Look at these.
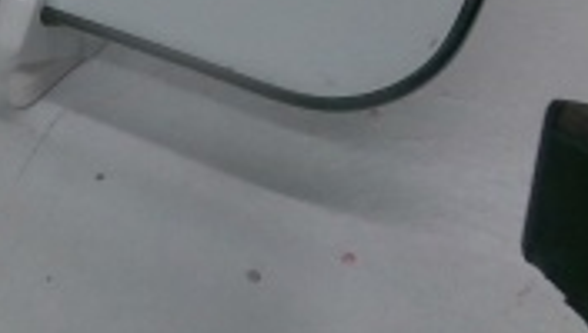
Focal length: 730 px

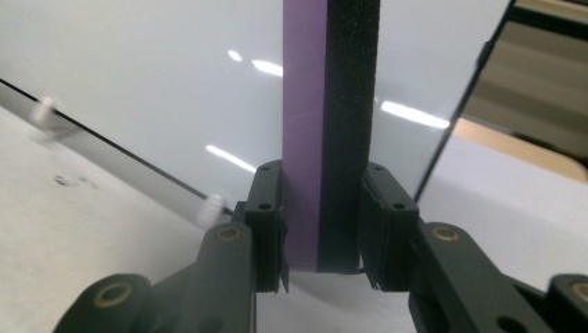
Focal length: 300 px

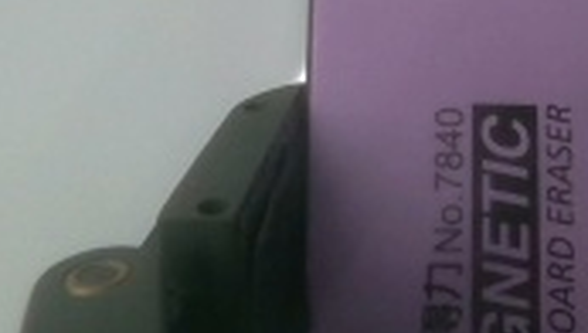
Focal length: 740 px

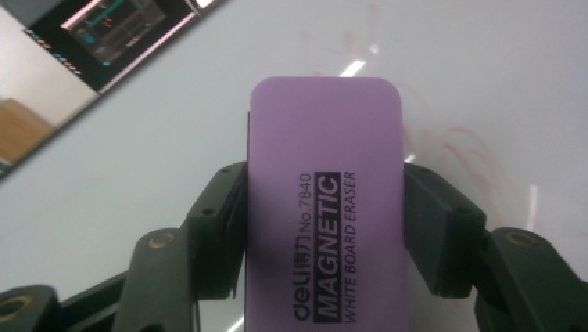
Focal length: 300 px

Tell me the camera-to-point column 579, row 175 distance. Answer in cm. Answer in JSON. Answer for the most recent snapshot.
{"estimate_cm": 12.0}
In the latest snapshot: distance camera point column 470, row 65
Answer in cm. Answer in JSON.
{"estimate_cm": 12.6}
